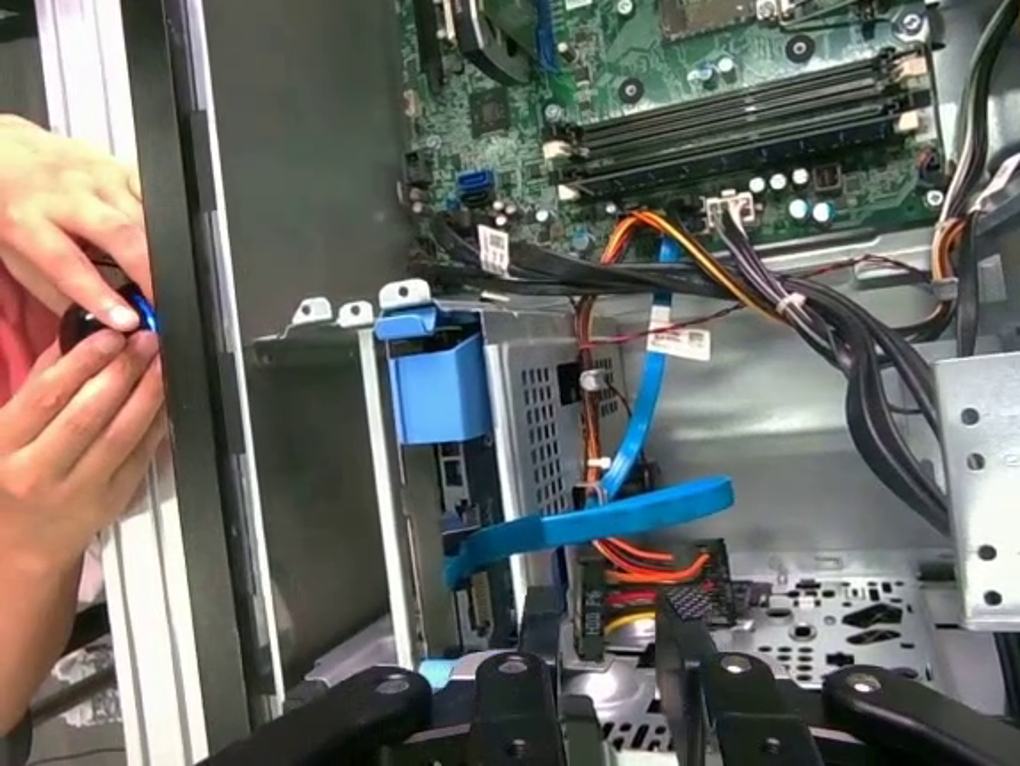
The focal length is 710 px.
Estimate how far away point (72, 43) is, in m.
0.485
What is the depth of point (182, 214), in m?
0.217
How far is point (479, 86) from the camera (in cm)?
35.5
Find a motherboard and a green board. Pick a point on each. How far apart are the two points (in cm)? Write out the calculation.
Motherboard: pixel (686, 63), depth ≈ 31.9 cm
Green board: pixel (476, 123), depth ≈ 35.4 cm
Difference in the image plane ≈ 10.1 cm
Depth difference = 35.4 − 31.9 = 3.5 cm
Distance = √(difference in the image plane² + depth difference²) = √(10.1² + 3.5²) = 10.7 cm
